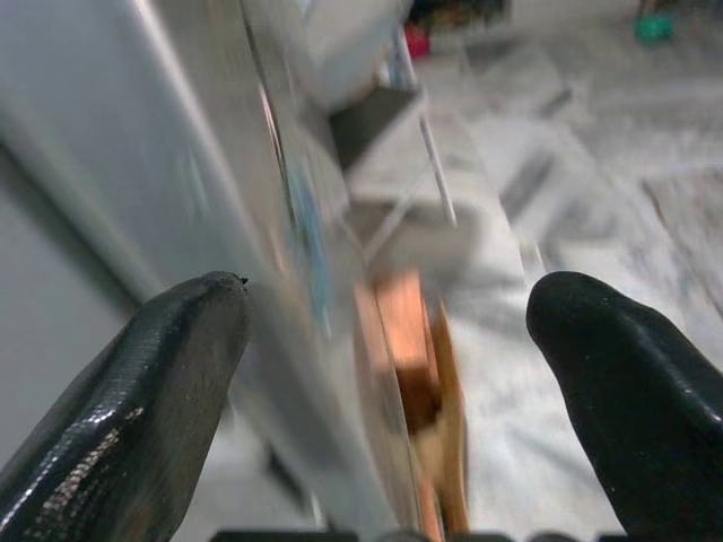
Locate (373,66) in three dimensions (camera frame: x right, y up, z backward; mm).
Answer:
(20, 419, -949)

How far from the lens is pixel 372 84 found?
999mm

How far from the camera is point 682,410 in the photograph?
6.2cm

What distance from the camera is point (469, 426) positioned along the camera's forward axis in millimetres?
861

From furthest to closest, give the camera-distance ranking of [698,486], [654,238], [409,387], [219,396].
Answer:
[654,238] → [409,387] → [219,396] → [698,486]

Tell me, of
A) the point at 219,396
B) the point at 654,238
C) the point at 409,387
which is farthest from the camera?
the point at 654,238

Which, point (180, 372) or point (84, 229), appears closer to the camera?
point (180, 372)

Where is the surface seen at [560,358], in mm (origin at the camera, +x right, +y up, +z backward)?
(40, -18, -94)

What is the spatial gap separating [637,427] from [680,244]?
47.84 inches

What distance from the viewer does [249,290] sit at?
0.110m

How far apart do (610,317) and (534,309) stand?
0.091 ft

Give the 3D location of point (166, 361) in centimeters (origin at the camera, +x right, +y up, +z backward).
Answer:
(-2.8, -1.3, -6.7)

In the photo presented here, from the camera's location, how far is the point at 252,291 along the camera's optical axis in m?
0.111

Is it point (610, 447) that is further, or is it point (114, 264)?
point (114, 264)

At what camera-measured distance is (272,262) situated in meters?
0.115

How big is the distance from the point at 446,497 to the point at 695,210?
93.8 cm

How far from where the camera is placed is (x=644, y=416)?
69mm

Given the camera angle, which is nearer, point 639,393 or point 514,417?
point 639,393

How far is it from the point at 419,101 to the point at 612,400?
0.969 m

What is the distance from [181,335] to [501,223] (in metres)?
1.213

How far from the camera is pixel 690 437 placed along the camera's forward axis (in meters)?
0.062

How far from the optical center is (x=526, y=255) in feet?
3.661
